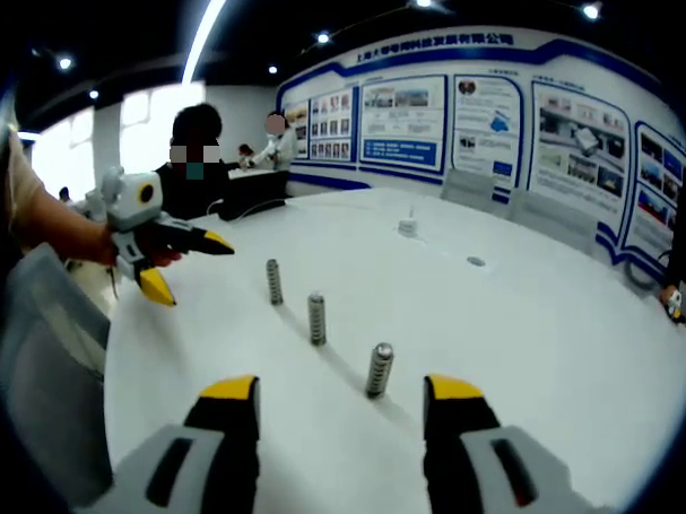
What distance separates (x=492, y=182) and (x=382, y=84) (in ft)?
5.724

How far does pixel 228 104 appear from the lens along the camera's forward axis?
11.273ft

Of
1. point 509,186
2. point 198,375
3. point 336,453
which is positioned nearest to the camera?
point 336,453

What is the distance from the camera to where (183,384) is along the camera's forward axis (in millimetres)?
159

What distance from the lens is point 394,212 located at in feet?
2.348

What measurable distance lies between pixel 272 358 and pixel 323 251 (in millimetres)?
258

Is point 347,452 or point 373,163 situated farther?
point 373,163

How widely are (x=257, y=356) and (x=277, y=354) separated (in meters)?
0.021

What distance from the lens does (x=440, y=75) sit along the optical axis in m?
1.692

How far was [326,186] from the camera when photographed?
11.899 feet

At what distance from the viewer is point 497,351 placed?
20.8 centimetres

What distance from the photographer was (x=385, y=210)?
746 millimetres

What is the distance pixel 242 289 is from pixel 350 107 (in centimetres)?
316.8

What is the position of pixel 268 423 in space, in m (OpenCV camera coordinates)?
(-0.057, 0.126, 0.143)

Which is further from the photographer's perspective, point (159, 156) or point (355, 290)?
point (159, 156)

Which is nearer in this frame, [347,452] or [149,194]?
[347,452]

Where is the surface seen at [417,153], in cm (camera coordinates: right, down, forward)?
(77.8, -109.7, 224.1)

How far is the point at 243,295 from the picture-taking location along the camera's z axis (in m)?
0.299

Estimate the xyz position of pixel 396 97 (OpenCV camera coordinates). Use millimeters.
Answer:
(589, -1790, 2181)

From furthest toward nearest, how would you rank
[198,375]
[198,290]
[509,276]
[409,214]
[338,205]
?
[338,205], [409,214], [509,276], [198,290], [198,375]

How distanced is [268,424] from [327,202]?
0.740 metres

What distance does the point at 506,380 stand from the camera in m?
0.171

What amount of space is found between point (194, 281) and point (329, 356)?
25.3 centimetres
